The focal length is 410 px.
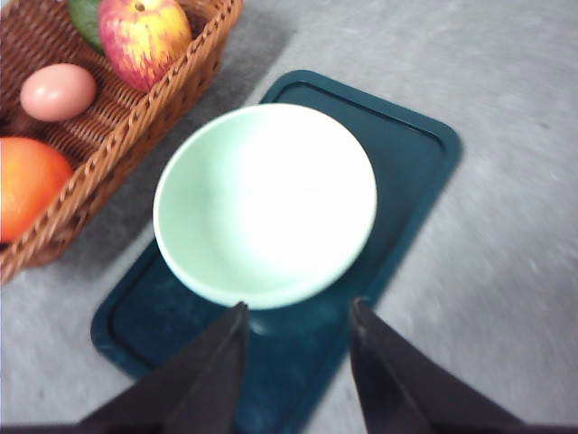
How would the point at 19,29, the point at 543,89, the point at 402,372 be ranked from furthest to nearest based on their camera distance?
the point at 19,29, the point at 543,89, the point at 402,372

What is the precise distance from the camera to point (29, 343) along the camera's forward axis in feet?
0.948

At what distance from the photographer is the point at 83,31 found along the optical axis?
1.139 feet

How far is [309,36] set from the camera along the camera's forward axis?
1.215ft

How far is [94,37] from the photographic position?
34.3 cm

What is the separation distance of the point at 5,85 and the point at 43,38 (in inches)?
2.10

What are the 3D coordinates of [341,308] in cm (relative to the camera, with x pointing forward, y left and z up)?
(26.7, -3.0, -6.1)

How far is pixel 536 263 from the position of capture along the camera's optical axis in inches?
10.47

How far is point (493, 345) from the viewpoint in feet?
0.820

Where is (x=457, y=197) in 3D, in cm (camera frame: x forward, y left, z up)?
(29.1, -11.4, 1.3)

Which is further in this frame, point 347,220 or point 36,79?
point 36,79

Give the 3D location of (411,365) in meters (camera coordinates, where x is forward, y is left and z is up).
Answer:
(0.085, -0.024, -0.031)

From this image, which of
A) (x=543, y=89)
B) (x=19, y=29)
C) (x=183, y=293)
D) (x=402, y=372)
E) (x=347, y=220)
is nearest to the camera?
(x=402, y=372)

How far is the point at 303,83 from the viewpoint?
34.4 centimetres

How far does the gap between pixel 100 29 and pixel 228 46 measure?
11.2 cm

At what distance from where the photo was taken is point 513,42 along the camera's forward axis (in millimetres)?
338

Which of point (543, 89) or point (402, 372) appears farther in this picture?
point (543, 89)

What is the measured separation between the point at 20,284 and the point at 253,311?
0.598 feet

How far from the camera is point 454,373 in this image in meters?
0.247

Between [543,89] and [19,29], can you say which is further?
[19,29]

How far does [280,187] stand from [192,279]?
0.321 feet

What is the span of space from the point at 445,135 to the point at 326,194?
10.3 cm

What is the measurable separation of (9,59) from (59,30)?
5.0 cm
